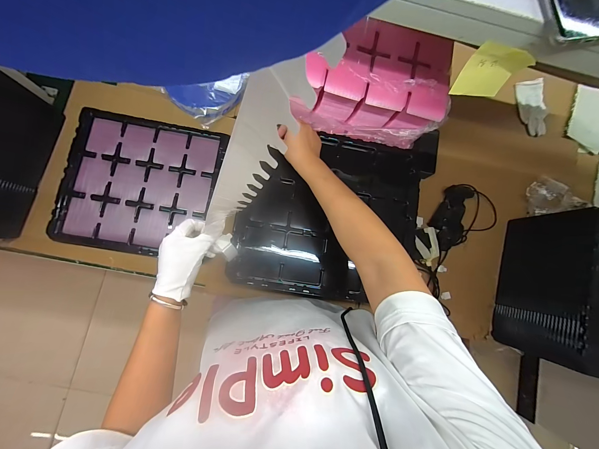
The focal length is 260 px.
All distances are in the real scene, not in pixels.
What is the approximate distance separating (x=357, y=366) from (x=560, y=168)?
0.907 metres

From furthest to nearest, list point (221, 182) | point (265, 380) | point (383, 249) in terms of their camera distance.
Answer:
point (221, 182) → point (383, 249) → point (265, 380)

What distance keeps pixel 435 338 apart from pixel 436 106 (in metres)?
0.429

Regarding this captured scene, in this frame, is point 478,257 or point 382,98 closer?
point 382,98

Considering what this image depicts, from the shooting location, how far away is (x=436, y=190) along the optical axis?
812mm

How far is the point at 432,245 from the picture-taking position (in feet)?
2.214

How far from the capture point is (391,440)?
20.4 centimetres

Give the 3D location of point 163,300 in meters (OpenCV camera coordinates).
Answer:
(-0.201, 0.112, 0.388)

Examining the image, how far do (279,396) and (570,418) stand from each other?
1659 millimetres

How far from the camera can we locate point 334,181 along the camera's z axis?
1.425 feet

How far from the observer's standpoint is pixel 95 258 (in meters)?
0.639

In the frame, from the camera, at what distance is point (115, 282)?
1.315m

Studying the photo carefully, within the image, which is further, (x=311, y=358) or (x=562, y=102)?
(x=562, y=102)

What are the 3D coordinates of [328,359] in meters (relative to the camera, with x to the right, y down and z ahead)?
(0.031, 0.141, 0.276)

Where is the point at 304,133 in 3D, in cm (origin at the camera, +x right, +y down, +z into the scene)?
(1.0, -16.6, 48.0)

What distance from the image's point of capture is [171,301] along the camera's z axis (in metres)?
0.390

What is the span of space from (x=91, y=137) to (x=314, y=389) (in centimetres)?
76.2

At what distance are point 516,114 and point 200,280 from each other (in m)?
1.029

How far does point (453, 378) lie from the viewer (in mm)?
230

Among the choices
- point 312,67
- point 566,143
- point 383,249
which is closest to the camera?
point 383,249

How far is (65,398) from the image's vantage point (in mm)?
1177

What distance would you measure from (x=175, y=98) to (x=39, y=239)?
0.465 m

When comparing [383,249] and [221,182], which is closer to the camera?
[383,249]
